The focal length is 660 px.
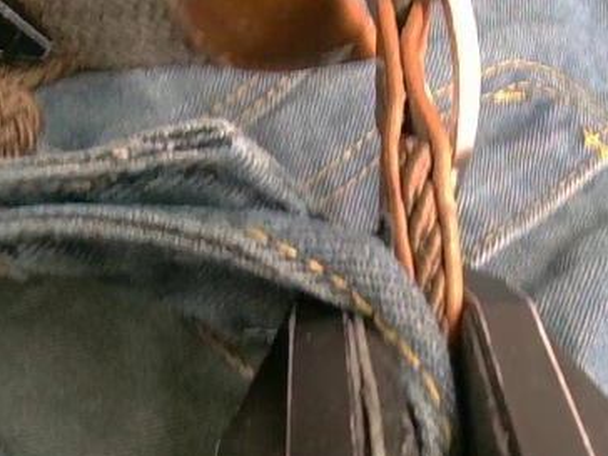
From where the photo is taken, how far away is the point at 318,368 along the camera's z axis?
6.4 cm

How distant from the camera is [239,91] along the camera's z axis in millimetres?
166

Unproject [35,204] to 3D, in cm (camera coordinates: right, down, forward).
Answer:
(-3.4, -0.3, 8.7)

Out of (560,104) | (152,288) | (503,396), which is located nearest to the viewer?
(503,396)

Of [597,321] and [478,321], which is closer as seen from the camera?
[478,321]

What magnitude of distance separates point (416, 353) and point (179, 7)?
0.274ft

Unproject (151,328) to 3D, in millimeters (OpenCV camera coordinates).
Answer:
(-26, 17, 112)

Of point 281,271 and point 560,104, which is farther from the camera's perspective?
point 560,104

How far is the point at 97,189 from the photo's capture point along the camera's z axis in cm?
8.4

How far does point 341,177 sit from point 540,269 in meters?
0.050

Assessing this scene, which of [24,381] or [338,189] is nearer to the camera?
[24,381]

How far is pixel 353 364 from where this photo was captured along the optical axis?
0.211 feet

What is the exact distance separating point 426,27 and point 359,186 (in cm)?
6.7

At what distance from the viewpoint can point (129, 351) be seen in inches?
4.39

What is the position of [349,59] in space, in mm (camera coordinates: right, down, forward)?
(9, -32, 130)

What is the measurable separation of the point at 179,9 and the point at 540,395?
9.4cm

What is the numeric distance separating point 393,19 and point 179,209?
0.124ft

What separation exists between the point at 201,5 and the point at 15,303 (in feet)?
0.199

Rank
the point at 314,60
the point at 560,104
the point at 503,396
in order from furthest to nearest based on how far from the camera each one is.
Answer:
the point at 560,104, the point at 314,60, the point at 503,396

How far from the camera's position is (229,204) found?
0.084 metres

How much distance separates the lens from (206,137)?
0.263ft

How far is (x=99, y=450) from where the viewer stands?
0.104 m

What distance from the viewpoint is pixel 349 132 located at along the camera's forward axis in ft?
0.531
